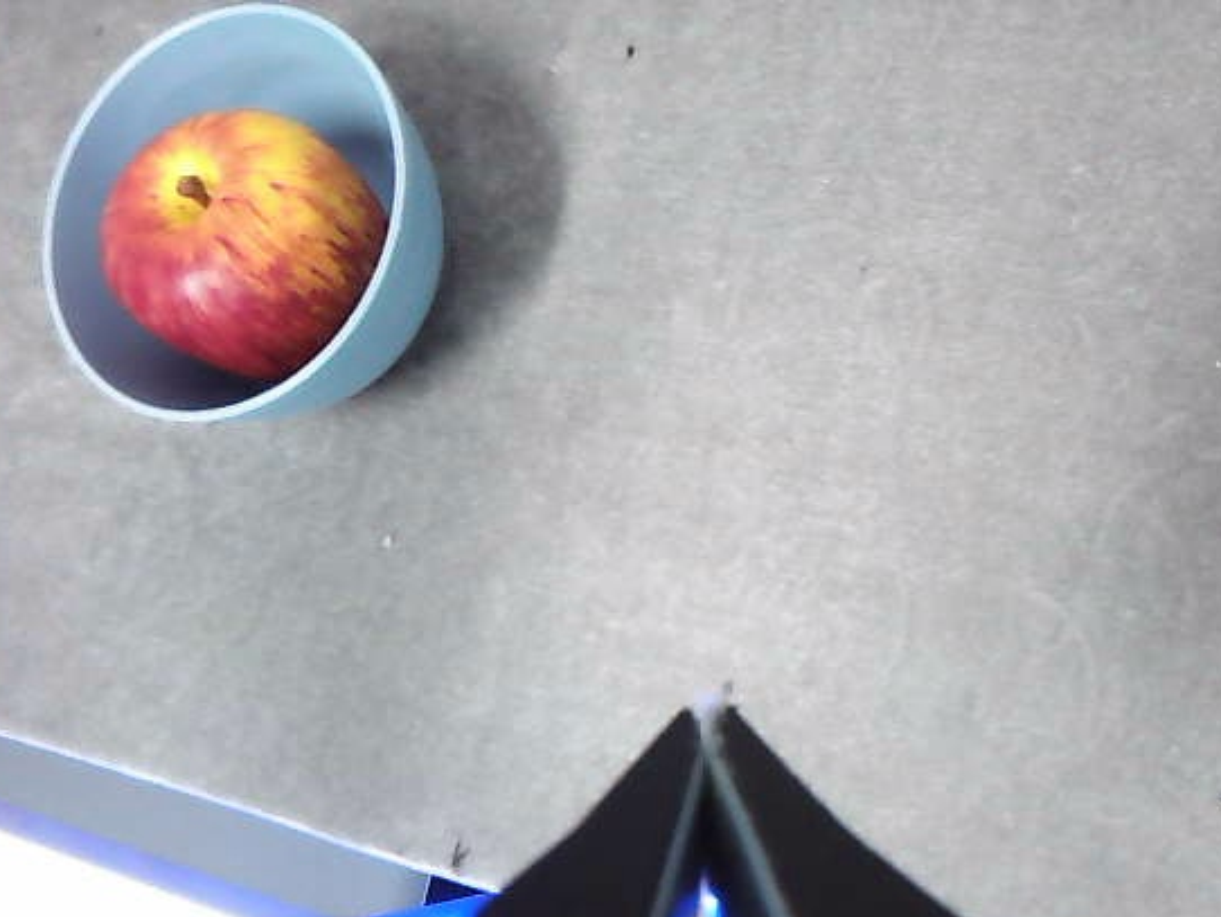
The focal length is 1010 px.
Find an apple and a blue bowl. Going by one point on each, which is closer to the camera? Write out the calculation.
Apple: at (246, 230), depth ≈ 27.3 cm
Blue bowl: at (275, 57), depth ≈ 30.2 cm
Compare the depths: 27.3 < 30.2
Closer: apple
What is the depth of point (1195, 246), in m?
0.267
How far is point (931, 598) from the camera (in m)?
0.274
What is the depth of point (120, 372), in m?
0.291
